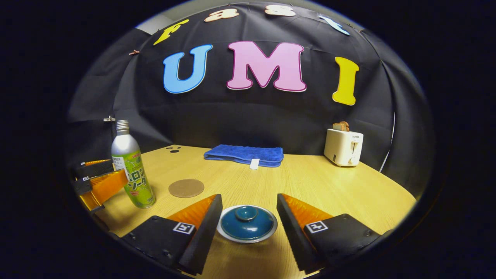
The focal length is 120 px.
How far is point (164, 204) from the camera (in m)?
0.186
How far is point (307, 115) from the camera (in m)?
0.557
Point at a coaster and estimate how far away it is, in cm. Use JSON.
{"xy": [186, 188], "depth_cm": 26.8}
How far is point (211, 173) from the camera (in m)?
0.398
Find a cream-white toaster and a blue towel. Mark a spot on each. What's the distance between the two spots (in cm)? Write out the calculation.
Cream-white toaster: pixel (343, 142), depth ≈ 41.4 cm
Blue towel: pixel (240, 154), depth ≈ 58.2 cm
Gap across the image ≈ 44.4 cm
Depth gap = 58.2 - 41.4 = 16.8 cm
Straight-line distance = sqrt(gap across the image^2 + depth gap^2) = sqrt(44.4^2 + 16.8^2) = 47.5 cm
